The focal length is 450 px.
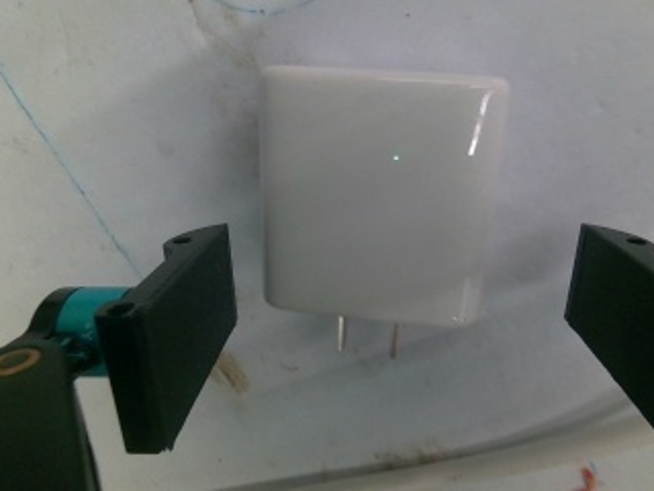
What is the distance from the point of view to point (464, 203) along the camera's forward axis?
0.297 ft

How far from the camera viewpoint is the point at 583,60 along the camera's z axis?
9.2 cm

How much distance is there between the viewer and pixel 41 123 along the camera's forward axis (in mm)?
123

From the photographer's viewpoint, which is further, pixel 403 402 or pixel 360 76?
pixel 403 402

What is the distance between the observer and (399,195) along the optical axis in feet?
0.30

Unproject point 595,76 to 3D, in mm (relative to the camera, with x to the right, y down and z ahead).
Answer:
(59, -37, 93)

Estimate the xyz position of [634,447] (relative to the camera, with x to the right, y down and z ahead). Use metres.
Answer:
(0.089, 0.058, 0.120)

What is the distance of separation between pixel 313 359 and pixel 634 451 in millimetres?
97

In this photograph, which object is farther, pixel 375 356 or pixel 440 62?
pixel 375 356

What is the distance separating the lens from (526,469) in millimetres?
130

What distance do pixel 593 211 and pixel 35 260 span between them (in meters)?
0.16

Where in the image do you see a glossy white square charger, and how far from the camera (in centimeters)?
(379, 195), 9.3 centimeters

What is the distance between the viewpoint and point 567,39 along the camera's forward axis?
9.2 centimetres

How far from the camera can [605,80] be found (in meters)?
0.09

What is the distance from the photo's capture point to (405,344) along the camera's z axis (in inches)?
4.86

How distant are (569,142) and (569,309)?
1.52 inches

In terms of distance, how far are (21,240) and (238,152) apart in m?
0.07

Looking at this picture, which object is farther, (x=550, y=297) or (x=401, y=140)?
(x=550, y=297)
